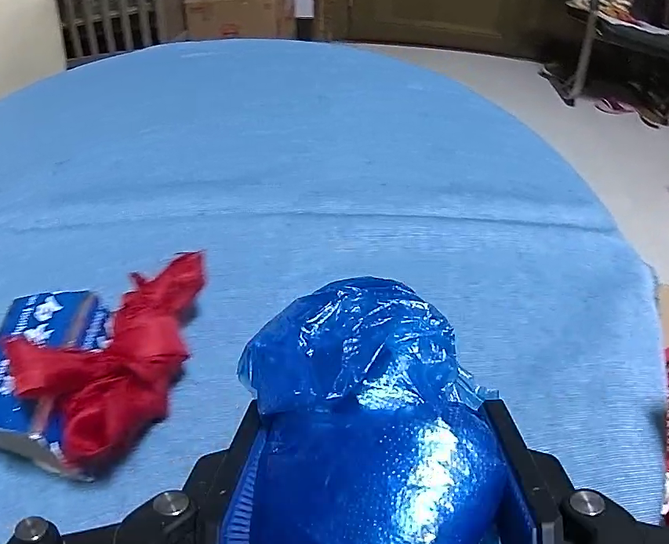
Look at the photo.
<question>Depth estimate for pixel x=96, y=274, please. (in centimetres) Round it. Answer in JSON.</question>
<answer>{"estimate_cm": 30}</answer>
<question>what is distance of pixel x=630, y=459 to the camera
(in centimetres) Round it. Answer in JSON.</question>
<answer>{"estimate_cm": 20}</answer>
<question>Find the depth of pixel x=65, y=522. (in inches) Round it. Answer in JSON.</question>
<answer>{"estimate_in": 7}</answer>
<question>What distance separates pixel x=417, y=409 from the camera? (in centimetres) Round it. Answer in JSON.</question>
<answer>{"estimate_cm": 9}</answer>
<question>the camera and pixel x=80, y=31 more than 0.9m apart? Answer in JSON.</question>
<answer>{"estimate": true}</answer>
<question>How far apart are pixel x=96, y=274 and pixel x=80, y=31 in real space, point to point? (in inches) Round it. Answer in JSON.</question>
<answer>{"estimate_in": 84}</answer>
